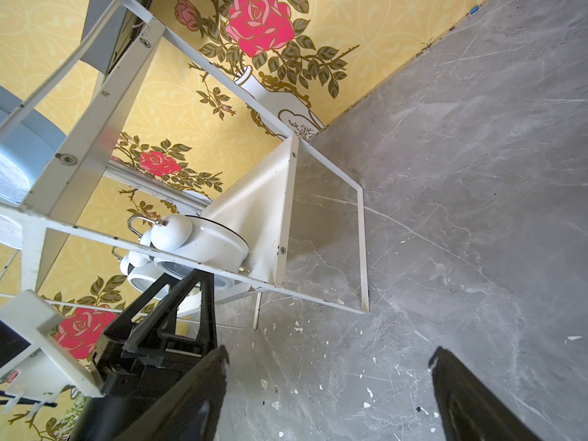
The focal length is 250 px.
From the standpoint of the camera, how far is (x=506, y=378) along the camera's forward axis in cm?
20.5

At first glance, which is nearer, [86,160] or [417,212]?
[86,160]

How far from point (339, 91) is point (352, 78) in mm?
42

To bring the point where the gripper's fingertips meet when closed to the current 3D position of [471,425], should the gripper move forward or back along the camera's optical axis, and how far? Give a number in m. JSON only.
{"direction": "back", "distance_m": 0.030}

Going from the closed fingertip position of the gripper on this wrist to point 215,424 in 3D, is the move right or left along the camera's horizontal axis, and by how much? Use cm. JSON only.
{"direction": "left", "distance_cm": 4.1}

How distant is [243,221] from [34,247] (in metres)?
0.20

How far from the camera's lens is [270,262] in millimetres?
274

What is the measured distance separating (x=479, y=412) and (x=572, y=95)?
14.33 inches

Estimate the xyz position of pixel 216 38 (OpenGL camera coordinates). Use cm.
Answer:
(-15.2, 34.5, -52.8)

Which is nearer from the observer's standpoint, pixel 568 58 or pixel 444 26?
pixel 568 58

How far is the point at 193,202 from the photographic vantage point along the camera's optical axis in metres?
0.97

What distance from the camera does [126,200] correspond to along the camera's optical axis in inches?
35.05

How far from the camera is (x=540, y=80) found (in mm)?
271

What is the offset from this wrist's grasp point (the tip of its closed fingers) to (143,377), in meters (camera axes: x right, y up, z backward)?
(-0.128, -0.062, -0.114)

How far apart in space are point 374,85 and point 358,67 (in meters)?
0.05

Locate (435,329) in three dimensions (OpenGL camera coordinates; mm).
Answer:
(163, -117, -266)

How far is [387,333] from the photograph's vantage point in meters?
0.31

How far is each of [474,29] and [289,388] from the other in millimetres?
622

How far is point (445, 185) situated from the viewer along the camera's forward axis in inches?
12.51

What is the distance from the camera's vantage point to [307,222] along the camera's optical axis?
0.53m

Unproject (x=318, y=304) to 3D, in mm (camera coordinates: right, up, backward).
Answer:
(44, -133, -421)

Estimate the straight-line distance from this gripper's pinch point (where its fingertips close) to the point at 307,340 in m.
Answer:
0.34

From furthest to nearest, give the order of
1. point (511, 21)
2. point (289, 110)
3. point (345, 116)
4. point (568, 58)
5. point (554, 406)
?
point (289, 110), point (345, 116), point (511, 21), point (568, 58), point (554, 406)

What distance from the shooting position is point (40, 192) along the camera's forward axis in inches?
6.26

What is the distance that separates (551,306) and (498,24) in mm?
391

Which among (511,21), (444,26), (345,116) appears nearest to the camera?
(511,21)

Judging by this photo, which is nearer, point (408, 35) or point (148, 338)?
point (148, 338)
